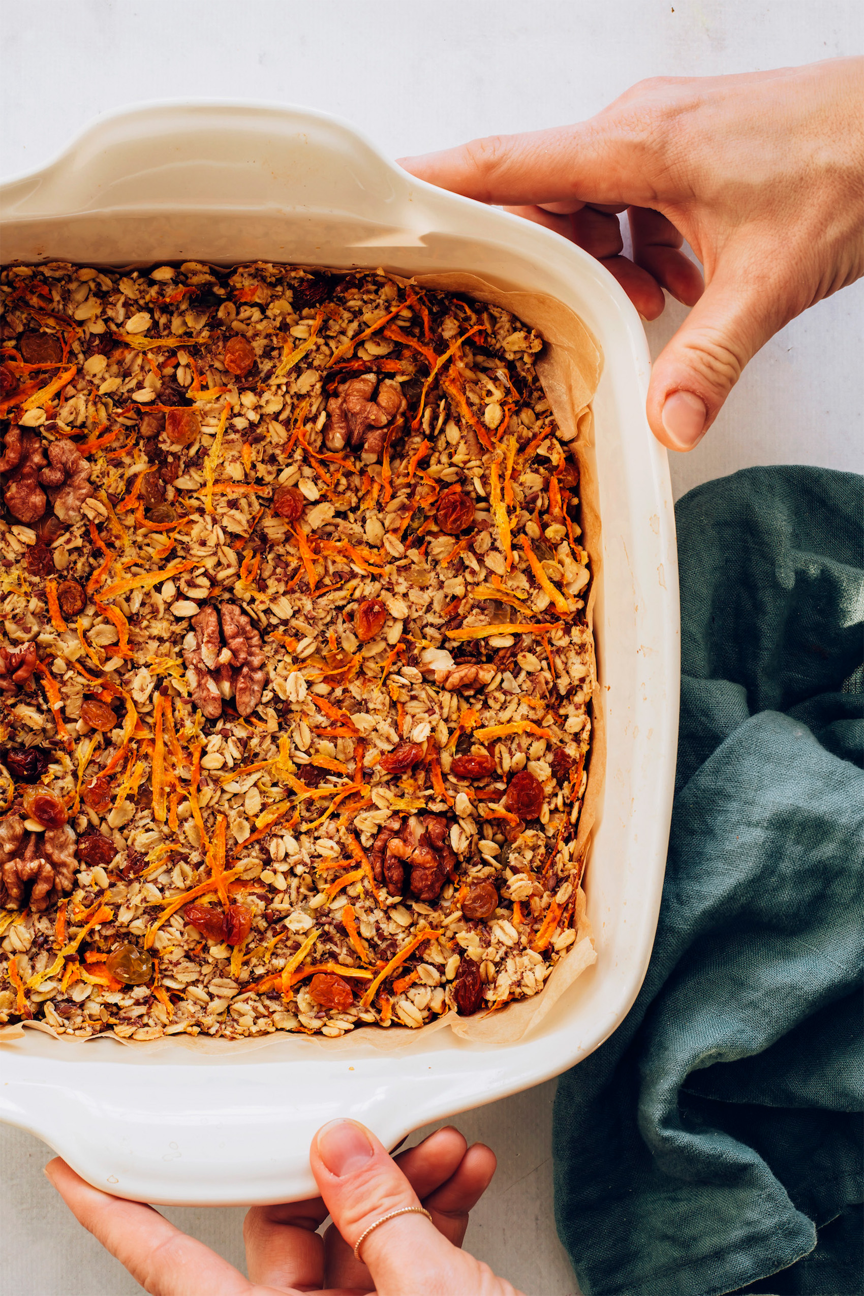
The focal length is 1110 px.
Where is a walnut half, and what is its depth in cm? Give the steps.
Location: (224, 661)
Edges: (223, 603), (240, 714)
Size in pixels = sqrt((240 - 223)^2 + (714 - 603)^2) = 112 px
Actual size ≈ 3.0 cm
Depth = focal length * actual size / size in pixels = 1110 * 3.0 / 112 = 29.7 cm
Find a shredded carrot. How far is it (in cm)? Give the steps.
Location: (158, 762)
Edges: (157, 692), (158, 822)
Size in pixels = sqrt((158 - 157)^2 + (822 - 692)^2) = 130 px
Actual size ≈ 3.5 cm
Depth = focal length * actual size / size in pixels = 1110 * 3.5 / 130 = 29.9 cm
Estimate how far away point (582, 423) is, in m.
0.29
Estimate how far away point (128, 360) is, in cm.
29.7
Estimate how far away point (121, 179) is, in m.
0.26
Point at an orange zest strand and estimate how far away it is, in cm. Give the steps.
Location: (497, 630)
Edges: (444, 634), (553, 626)
Size in pixels = sqrt((553 - 444)^2 + (634 - 626)^2) = 109 px
Actual size ≈ 2.9 cm
Depth = focal length * actual size / size in pixels = 1110 * 2.9 / 109 = 29.5 cm
